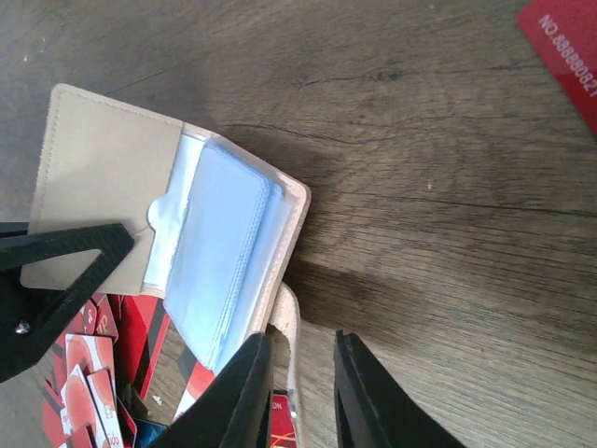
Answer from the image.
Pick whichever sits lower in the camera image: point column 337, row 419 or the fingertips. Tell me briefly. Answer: Point column 337, row 419 is lower in the camera image.
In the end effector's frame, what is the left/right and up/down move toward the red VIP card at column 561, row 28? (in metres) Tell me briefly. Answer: It's 0.071 m to the right and 0.078 m up.
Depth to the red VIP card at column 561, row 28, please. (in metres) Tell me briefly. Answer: Close to 0.100 m.
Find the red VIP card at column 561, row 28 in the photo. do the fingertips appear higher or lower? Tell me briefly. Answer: The fingertips are lower in the photo.
